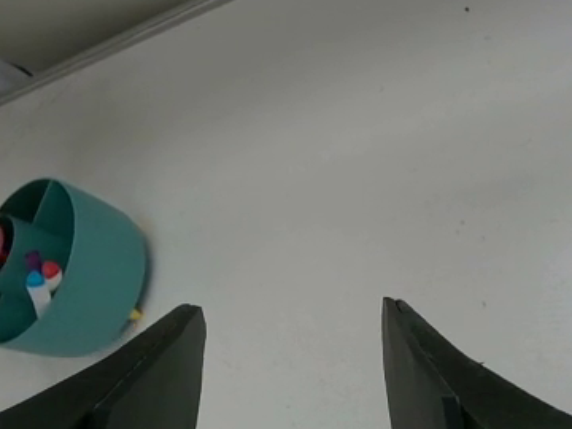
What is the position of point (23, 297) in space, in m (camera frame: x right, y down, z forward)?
(-0.219, 0.070, 0.530)

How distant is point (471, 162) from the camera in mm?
428

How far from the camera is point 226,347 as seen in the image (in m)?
0.494

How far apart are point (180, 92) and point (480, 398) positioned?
597 millimetres

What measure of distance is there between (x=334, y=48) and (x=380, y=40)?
0.045 m

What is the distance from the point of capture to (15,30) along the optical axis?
866 mm

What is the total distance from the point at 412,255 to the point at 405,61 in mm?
162

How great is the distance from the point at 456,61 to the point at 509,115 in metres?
0.067

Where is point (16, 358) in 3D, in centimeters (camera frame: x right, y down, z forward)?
(-27.5, 14.8, 64.9)

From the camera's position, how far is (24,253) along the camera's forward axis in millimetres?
508

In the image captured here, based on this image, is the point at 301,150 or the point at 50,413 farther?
the point at 301,150

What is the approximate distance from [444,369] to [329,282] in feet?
1.190

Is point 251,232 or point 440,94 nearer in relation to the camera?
point 440,94

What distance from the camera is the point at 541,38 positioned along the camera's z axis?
1.411 feet

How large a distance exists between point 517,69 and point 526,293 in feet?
0.528

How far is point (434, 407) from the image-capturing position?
0.277ft

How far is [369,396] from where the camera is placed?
40.9cm

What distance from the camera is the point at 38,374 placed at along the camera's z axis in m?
0.620

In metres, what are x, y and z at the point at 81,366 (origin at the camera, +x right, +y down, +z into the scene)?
(-0.189, 0.141, 0.586)

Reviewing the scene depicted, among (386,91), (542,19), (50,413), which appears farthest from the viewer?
(386,91)

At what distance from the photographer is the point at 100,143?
0.698m

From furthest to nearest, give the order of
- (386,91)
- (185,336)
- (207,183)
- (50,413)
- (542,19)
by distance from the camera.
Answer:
(207,183) > (386,91) > (542,19) > (185,336) > (50,413)
